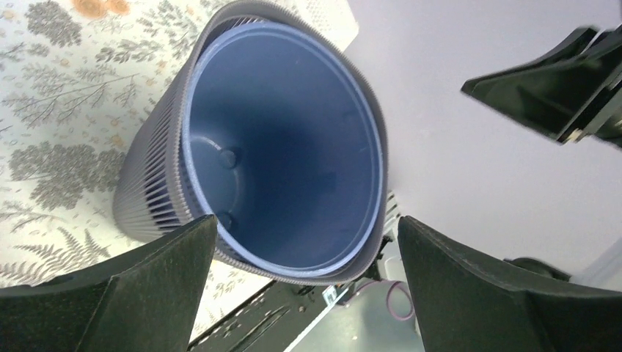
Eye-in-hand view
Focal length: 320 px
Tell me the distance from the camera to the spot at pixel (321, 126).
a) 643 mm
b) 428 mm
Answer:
b
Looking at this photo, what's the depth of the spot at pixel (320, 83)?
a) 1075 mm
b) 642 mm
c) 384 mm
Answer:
c
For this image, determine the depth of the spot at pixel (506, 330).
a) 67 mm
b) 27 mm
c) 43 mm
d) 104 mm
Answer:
a
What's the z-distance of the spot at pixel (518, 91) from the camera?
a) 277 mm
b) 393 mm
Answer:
a
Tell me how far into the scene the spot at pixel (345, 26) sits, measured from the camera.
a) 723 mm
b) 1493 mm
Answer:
a
